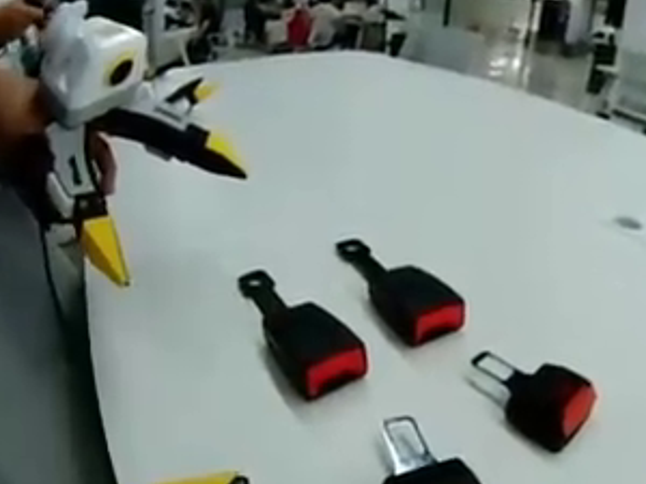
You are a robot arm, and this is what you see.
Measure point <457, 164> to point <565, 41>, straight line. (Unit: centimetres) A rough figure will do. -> 552 cm.
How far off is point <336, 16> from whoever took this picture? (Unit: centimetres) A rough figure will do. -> 543 cm.
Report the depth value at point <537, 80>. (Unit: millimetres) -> 4828 mm.
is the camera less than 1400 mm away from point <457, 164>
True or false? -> True.
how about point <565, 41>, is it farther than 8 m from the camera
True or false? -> False.
